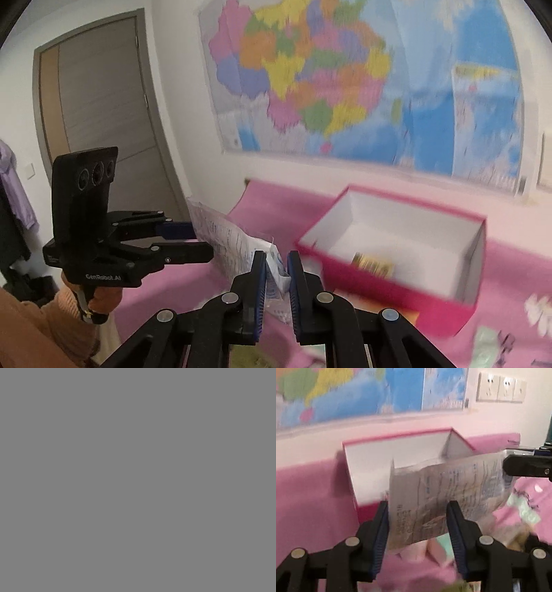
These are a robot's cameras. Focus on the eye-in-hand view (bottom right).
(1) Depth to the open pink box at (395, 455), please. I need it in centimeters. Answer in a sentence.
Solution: From the viewpoint of this photo, the open pink box at (395, 455) is 44.5 centimeters away.
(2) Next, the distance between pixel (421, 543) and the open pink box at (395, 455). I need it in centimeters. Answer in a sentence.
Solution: Going straight from pixel (421, 543) to the open pink box at (395, 455) covers 24.9 centimeters.
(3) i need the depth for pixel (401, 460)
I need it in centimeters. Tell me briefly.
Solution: The scene depth at pixel (401, 460) is 46.4 centimeters.
